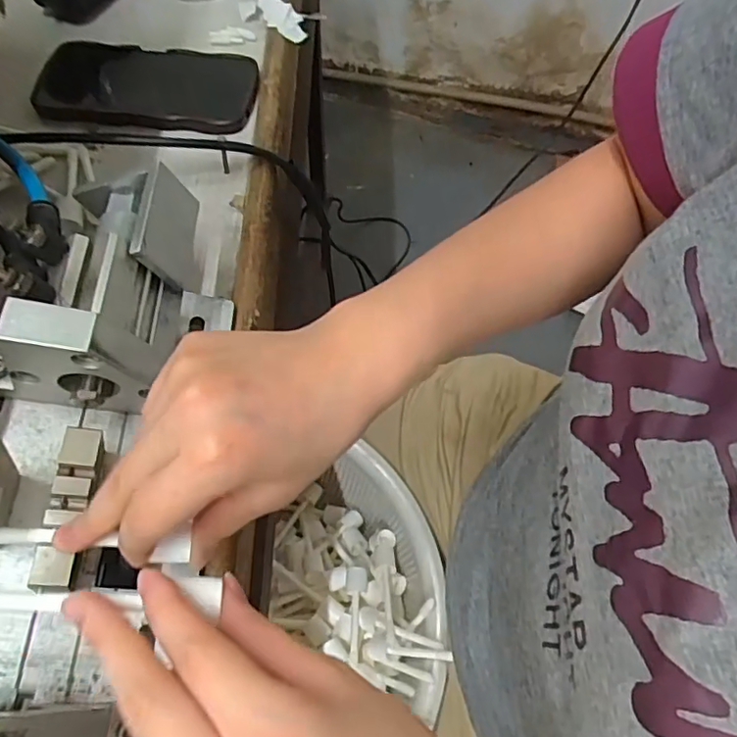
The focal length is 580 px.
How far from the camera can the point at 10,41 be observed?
0.498 m

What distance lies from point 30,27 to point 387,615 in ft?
1.941

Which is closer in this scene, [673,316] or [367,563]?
[673,316]

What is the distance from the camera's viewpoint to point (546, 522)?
272 millimetres

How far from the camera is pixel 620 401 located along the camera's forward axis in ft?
0.682

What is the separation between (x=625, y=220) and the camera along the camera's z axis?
294 millimetres

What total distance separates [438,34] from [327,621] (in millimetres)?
1369

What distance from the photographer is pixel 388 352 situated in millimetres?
252

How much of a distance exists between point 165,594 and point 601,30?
56.02 inches

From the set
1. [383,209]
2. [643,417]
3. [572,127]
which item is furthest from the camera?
[383,209]

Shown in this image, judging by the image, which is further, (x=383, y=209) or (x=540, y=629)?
(x=383, y=209)

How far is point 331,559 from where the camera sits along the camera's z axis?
0.560 metres

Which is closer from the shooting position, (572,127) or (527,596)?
(527,596)

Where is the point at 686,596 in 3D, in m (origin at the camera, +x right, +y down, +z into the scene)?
(0.088, 0.063, 0.162)

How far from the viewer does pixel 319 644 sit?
1.617 ft

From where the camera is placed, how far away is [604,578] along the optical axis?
0.199 metres

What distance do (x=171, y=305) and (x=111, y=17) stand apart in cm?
37.6

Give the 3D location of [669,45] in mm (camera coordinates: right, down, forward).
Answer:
(132, -141, 255)

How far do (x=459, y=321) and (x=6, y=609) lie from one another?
0.241 m

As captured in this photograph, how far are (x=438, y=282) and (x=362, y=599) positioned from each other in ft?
1.101

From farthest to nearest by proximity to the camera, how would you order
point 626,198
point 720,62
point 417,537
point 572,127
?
point 572,127 > point 417,537 > point 626,198 > point 720,62

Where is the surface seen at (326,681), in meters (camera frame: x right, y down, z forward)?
(-0.013, 0.101, 0.189)

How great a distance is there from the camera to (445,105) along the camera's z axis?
5.155 feet
